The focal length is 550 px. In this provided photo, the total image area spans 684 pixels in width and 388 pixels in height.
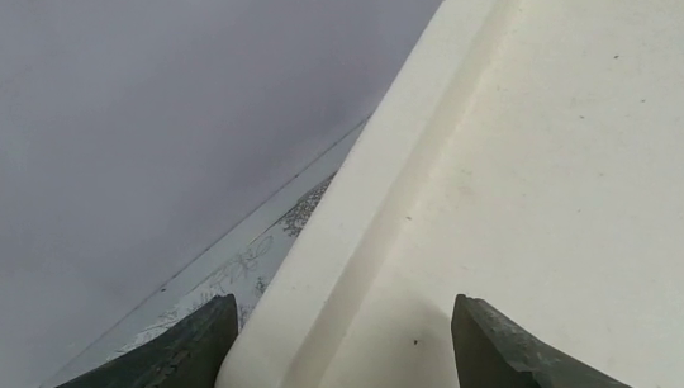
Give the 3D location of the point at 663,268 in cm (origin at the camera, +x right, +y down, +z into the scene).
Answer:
(9.8, 2.2, 16.0)

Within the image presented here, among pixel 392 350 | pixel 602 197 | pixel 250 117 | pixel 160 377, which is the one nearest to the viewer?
pixel 160 377

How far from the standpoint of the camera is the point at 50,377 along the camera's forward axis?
1.334 ft

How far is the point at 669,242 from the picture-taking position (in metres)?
0.164

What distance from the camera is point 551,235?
166mm

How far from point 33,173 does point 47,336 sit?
0.147 metres

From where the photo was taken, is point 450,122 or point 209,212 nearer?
point 450,122

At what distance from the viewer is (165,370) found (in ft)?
0.295

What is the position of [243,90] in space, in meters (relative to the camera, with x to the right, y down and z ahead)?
(-0.064, -0.067, 0.368)

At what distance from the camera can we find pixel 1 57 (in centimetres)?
24.3

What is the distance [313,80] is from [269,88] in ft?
0.142

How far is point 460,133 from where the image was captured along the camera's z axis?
18.3 cm

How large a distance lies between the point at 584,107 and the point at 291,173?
1.021 feet

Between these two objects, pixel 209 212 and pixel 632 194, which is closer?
pixel 632 194

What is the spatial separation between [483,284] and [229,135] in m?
0.266

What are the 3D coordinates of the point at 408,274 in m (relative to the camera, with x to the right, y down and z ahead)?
(0.020, 0.024, 0.159)

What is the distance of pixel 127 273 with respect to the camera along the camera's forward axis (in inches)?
15.58

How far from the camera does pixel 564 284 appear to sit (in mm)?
158

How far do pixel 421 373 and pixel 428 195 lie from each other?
5.6 cm

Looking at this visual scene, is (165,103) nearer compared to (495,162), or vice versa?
(495,162)

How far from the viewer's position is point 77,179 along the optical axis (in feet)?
1.031

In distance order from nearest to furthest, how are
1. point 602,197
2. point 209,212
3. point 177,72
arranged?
1. point 602,197
2. point 177,72
3. point 209,212

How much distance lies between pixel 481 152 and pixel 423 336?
0.065 m
